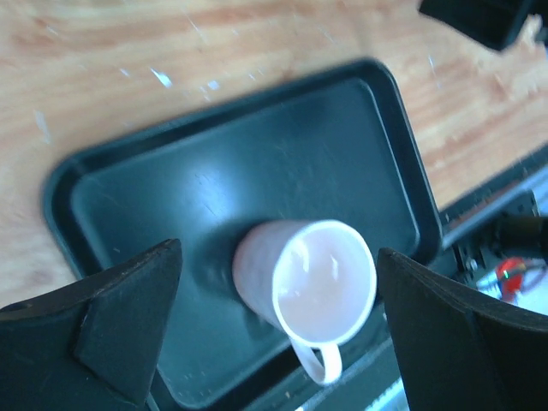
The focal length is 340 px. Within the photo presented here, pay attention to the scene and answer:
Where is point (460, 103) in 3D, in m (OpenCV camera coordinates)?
(0.243, -0.141, 0.445)

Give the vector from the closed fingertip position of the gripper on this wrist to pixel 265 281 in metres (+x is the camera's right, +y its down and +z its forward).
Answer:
(-0.008, 0.030, 0.074)

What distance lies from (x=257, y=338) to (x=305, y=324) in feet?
0.25

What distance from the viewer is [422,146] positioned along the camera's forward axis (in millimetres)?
409

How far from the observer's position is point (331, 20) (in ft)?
1.13

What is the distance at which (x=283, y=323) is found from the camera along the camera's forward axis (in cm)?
21.6

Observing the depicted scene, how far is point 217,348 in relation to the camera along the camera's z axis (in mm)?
286

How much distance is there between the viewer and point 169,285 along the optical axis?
13.3 cm

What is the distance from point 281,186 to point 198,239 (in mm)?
91

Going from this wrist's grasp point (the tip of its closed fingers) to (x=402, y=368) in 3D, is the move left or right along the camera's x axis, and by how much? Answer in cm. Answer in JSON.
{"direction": "right", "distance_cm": 4.3}

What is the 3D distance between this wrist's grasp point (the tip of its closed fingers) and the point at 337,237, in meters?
0.11

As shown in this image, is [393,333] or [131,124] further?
[131,124]

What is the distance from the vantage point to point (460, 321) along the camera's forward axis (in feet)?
0.26

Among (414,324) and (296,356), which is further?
(296,356)

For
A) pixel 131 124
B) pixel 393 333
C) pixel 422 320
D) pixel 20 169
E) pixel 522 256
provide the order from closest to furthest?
pixel 422 320 → pixel 393 333 → pixel 20 169 → pixel 131 124 → pixel 522 256

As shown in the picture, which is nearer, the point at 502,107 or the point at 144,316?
the point at 144,316

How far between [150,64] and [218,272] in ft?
0.58

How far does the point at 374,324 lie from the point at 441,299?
305 mm

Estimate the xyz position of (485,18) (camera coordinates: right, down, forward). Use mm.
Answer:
(137, -126, 218)

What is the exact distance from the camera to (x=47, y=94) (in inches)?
9.08

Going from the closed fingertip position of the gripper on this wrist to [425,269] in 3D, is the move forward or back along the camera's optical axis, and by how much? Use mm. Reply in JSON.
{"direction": "back", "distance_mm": 39}

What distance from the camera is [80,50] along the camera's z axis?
24.0 cm

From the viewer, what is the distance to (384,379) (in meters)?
0.37

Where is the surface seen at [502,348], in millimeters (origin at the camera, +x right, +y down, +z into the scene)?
(43, 27, 64)

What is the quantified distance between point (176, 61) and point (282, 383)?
286mm

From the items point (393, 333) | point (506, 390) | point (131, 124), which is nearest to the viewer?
point (506, 390)

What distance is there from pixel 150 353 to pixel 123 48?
234 mm
